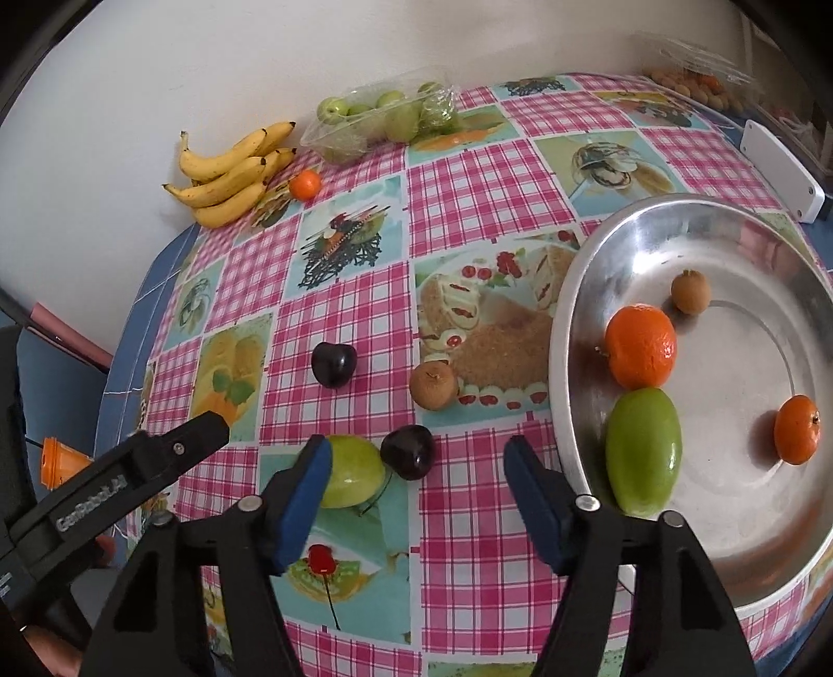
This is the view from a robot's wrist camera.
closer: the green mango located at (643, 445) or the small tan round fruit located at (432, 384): green mango
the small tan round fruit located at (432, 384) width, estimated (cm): 2.4
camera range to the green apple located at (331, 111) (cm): 30.9
